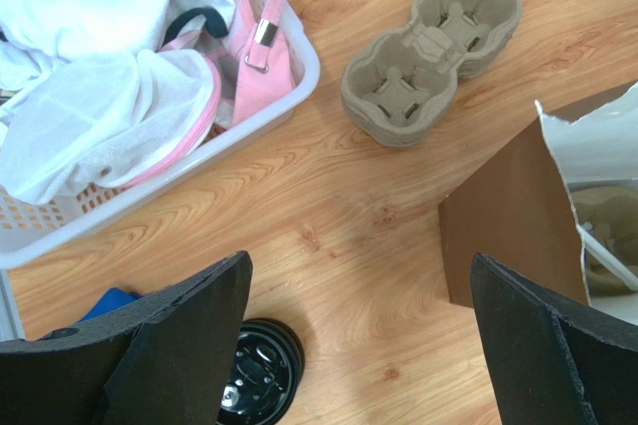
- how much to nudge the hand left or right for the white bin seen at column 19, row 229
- Left by 32.9 cm.
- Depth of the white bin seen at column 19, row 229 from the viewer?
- 36.9 cm.
